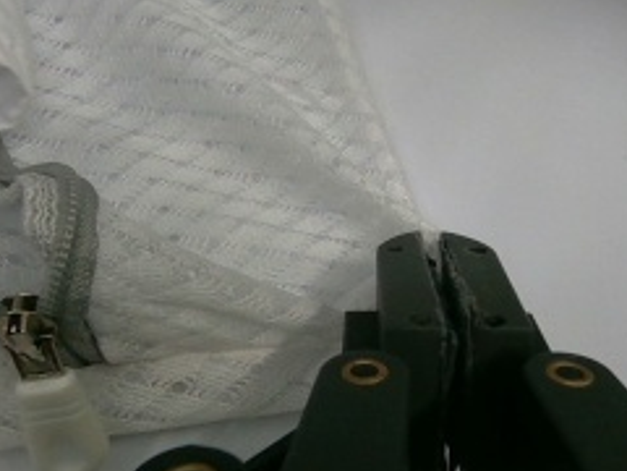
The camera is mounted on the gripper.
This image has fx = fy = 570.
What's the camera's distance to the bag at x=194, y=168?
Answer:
115 mm.
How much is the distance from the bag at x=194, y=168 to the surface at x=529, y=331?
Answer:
71 mm.
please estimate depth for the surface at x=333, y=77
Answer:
130 mm.
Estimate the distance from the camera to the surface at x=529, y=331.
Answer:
73 mm.
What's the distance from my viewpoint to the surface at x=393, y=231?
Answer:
113 mm.
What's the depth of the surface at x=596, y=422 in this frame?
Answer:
58 mm.
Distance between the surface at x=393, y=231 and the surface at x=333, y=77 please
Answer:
41 mm.
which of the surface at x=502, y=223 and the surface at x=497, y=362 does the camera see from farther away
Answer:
The surface at x=502, y=223.
